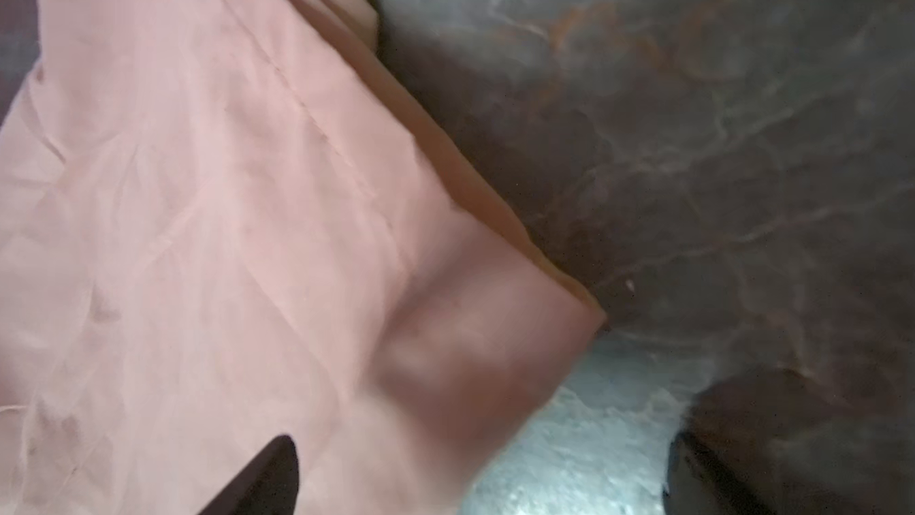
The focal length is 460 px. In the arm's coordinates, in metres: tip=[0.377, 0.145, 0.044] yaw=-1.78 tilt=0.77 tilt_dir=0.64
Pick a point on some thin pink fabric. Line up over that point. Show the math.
Thin pink fabric: at (254, 264)
Spot straight below the gripper: (479, 459)
Gap right in the picture ≈ -0.090 m
Gap up in the picture ≈ 0.032 m
Picture right, in the arm's axes = (cos(yaw), sin(yaw)) = (cos(-1.78), sin(-1.78)) = (-0.208, -0.978)
Picture up, in the arm's axes = (-sin(yaw), cos(yaw)) = (0.978, -0.208)
Move = gap right × picture right + gap up × picture up = -0.090 × (-0.208, -0.978) + 0.032 × (0.978, -0.208) = (0.050, 0.081) m
New position = tip + move = (0.377, 0.145) + (0.050, 0.081) = (0.427, 0.226) m
Length of the move = √(0.050² + 0.081²) = 0.095 m
Lined up before the move (within 0.02 m)? 0.095 ≥ 0.02, so no
